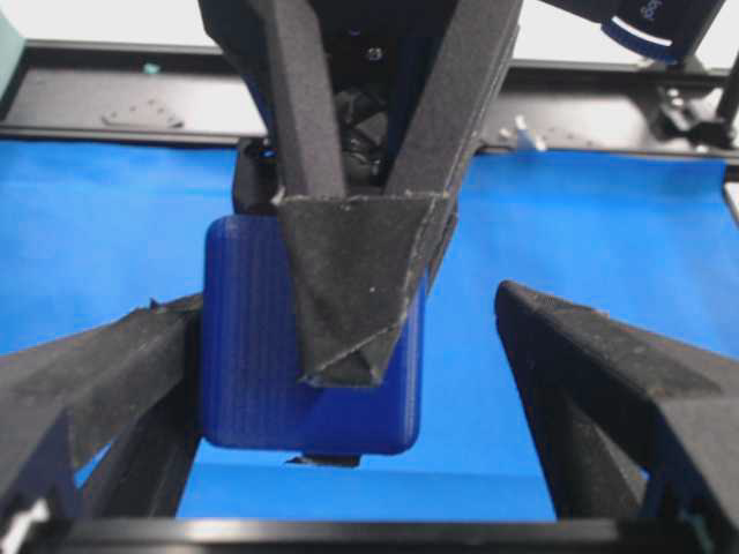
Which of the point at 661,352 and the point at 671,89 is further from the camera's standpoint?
the point at 671,89

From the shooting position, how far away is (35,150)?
0.649 meters

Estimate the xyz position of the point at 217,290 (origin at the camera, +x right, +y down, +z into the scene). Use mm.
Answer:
(-24, 3, 128)

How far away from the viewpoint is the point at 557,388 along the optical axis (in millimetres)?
138

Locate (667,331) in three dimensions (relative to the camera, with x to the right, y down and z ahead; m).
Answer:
(0.224, 0.043, 0.529)

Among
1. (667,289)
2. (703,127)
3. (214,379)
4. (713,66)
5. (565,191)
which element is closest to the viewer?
(214,379)

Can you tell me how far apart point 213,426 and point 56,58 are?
0.763 metres

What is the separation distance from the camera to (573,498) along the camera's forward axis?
0.123m

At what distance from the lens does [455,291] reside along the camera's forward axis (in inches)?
21.65

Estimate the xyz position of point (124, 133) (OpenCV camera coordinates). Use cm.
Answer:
(-21.1, -12.6, 66.4)

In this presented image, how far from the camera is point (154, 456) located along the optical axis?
0.131m

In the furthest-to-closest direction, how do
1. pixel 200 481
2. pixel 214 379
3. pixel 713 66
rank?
pixel 713 66
pixel 200 481
pixel 214 379

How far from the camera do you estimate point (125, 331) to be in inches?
4.85

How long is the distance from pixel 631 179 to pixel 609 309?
0.154 metres

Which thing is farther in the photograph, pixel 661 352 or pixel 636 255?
pixel 636 255

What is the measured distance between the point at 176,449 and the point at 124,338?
0.026 meters

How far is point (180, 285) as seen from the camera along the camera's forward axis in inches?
21.48

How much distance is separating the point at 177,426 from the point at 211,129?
56.5 cm

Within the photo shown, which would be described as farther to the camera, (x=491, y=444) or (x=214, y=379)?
(x=491, y=444)

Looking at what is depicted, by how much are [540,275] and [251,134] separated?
11.74 inches

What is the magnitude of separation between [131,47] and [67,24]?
0.369 feet

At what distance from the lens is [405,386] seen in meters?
0.123

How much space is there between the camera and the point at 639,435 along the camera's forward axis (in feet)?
0.310
